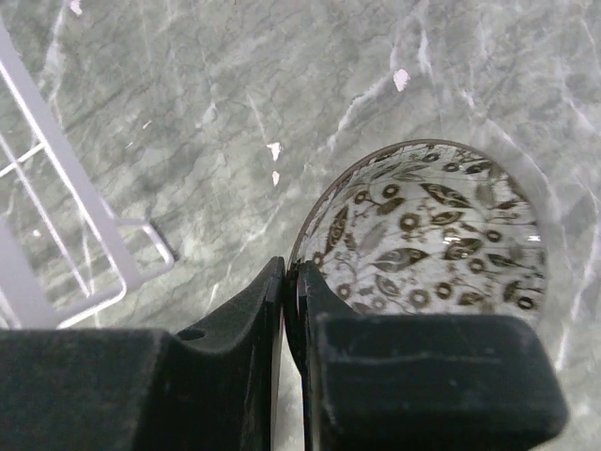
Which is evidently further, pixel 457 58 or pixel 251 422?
pixel 457 58

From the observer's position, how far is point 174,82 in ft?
0.703

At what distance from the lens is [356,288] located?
18.0 centimetres

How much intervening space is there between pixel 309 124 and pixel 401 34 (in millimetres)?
68

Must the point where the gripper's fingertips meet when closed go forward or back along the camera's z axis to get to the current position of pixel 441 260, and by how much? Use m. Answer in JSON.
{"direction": "forward", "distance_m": 0.035}

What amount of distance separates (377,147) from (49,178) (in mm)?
204

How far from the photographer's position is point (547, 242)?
196 mm

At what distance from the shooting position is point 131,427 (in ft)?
0.096

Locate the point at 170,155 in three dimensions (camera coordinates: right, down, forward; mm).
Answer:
(-81, -40, 219)

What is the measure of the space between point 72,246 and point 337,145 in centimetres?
17.9

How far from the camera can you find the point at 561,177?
0.629ft

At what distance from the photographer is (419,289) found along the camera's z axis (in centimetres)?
18.6

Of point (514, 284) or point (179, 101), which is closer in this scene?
point (514, 284)

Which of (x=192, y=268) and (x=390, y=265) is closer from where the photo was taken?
(x=390, y=265)

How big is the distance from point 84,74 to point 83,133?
3.5cm

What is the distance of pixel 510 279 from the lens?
0.172 meters

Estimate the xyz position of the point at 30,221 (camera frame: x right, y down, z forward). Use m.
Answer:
(-0.179, -0.001, 0.236)

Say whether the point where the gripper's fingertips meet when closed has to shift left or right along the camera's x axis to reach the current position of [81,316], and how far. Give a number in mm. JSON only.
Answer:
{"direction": "left", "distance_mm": 87}

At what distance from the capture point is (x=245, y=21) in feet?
0.675

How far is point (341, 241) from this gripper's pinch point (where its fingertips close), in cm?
3.1

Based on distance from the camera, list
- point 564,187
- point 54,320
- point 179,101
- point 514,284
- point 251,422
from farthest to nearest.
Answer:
1. point 179,101
2. point 564,187
3. point 514,284
4. point 54,320
5. point 251,422

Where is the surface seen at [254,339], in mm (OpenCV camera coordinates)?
(-10, 23, 73)

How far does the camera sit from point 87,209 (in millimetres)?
170

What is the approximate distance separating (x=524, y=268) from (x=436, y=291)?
0.136 ft

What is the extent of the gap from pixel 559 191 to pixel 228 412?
203 millimetres

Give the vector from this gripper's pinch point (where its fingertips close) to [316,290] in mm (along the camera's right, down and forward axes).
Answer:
(6, 3, -44)

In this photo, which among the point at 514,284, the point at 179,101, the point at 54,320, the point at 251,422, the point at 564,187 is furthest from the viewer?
the point at 179,101
